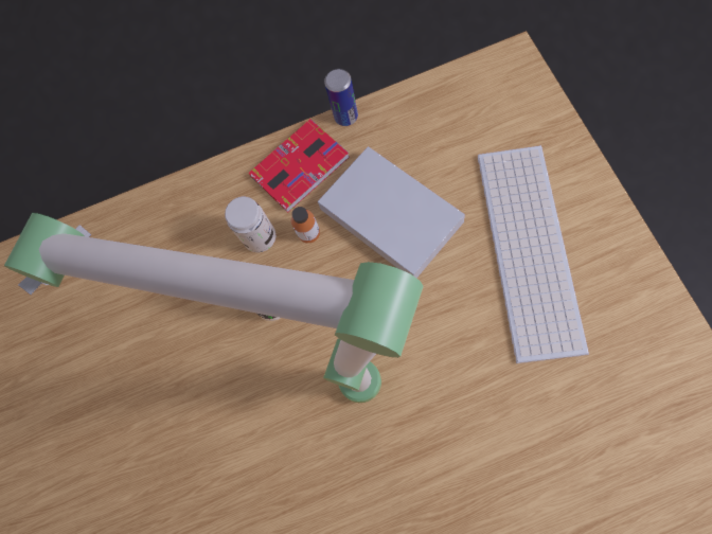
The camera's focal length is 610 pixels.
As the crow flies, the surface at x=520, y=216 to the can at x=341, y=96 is 427 millimeters.
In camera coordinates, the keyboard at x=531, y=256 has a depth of 1159 millimeters.
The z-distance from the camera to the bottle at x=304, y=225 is 1164 millimeters.
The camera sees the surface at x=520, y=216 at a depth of 1184 millimeters.
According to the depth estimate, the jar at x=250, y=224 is 1120 millimeters from the camera.
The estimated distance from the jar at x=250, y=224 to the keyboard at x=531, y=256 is 537 millimeters.
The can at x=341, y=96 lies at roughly 1209 millimeters from the camera.
